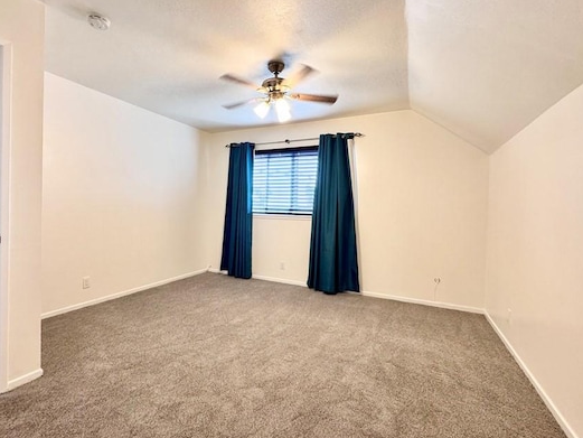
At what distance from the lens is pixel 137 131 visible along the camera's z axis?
3594 mm

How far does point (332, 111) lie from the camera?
3.82 metres

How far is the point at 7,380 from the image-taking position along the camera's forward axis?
169cm

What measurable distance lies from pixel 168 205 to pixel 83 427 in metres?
3.03

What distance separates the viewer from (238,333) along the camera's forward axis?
2719 millimetres

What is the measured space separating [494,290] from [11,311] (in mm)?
3988

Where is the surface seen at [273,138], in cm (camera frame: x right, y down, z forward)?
(-29, -122, 454)

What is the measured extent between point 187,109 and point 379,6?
262cm

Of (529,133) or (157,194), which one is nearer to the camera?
(529,133)

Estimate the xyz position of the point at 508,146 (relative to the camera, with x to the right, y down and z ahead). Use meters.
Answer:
(1.93, -0.66, 2.90)

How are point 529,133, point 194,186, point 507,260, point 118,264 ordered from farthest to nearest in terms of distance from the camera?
point 194,186, point 118,264, point 507,260, point 529,133

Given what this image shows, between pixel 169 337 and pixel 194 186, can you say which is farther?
pixel 194 186

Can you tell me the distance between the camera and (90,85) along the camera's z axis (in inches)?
115

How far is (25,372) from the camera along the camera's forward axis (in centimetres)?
178

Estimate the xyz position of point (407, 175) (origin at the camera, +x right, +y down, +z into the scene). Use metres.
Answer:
(1.40, -0.54, 3.86)

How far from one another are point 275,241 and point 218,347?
2294mm

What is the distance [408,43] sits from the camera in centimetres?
215

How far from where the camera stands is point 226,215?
4.74 metres

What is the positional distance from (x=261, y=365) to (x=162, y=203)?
108 inches

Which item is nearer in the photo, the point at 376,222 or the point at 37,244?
the point at 37,244

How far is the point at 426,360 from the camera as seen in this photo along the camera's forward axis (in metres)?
2.45

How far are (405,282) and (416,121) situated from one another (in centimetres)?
197

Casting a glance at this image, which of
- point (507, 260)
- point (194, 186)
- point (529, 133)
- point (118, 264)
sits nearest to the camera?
point (529, 133)
